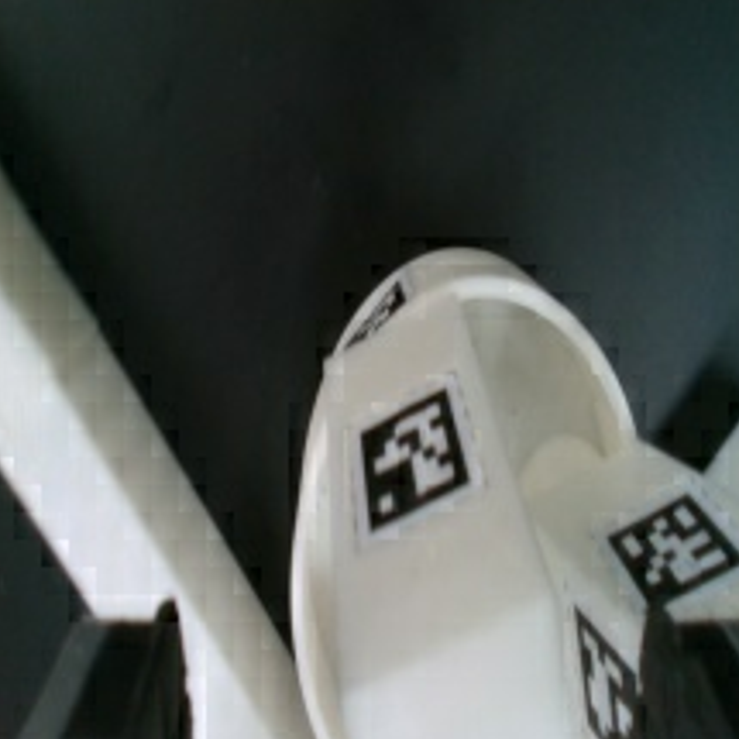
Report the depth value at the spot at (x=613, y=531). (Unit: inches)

About 5.1 in.

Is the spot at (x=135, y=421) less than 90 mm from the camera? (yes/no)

No.

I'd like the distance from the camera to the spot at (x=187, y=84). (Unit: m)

About 0.162 m.

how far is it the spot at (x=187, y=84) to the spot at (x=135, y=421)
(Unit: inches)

About 2.3 in.

